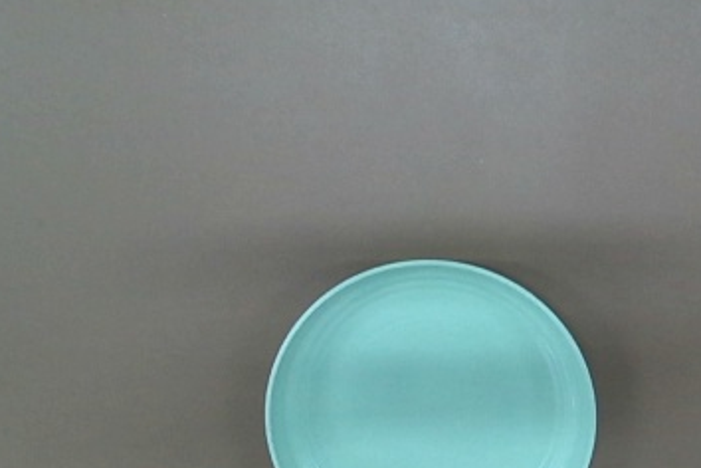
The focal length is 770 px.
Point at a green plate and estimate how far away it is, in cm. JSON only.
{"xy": [428, 413], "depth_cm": 48.2}
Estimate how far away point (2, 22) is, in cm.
45.0
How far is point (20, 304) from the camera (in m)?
0.48
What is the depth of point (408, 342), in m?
0.47
